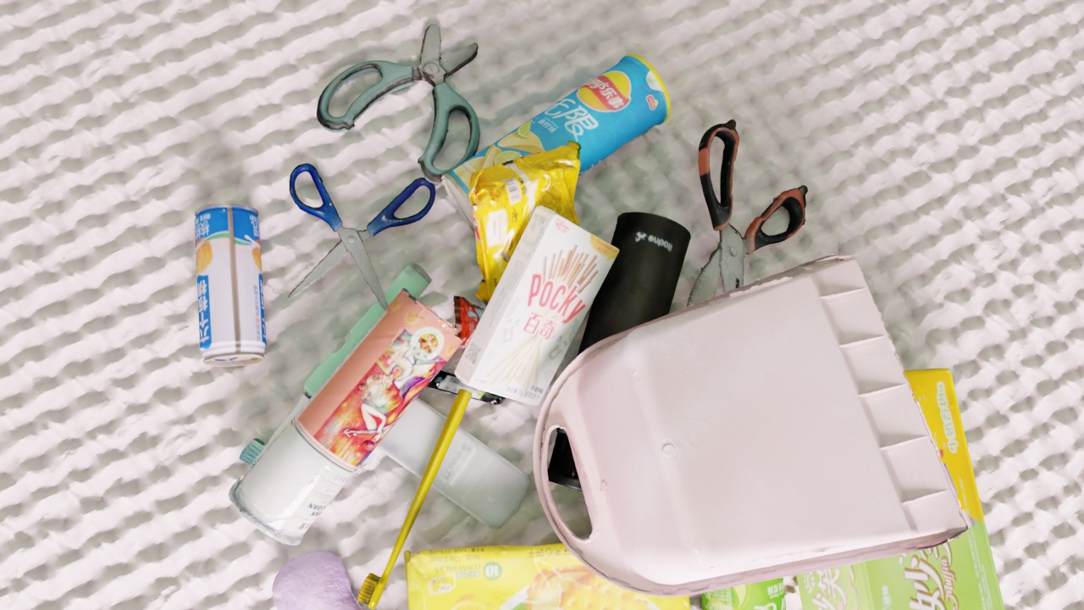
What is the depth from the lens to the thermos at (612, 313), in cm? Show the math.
Edges: (659, 215), (575, 489)
Actual span across the line of sight ≈ 25.0 cm
Span in the image = sqrt((659 - 575)^2 + (489 - 215)^2) = 287 px
Focal length ≈ 780 px
Depth = focal length * actual span / span in the image = 780 * 25.0 / 287 = 67.9 cm
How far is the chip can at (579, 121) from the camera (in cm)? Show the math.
Edges: (458, 210), (661, 77)
Actual span across the line of sight ≈ 22.1 cm
Span in the image = sqrt((661 - 458)^2 + (210 - 77)^2) = 243 px
Depth = focal length * actual span / span in the image = 780 * 22.1 / 243 = 70.9 cm
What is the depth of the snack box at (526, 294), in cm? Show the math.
Edges: (579, 226), (493, 394)
Actual span across the line of sight ≈ 15.9 cm
Span in the image = sqrt((579 - 493)^2 + (394 - 226)^2) = 189 px
Depth = focal length * actual span / span in the image = 780 * 15.9 / 189 = 65.6 cm
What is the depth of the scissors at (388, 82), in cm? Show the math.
Edges: (316, 114), (476, 115)
Actual span across the line of sight ≈ 15.1 cm
Span in the image = sqrt((476 - 316)^2 + (115 - 114)^2) = 160 px
Depth = focal length * actual span / span in the image = 780 * 15.1 / 160 = 73.6 cm
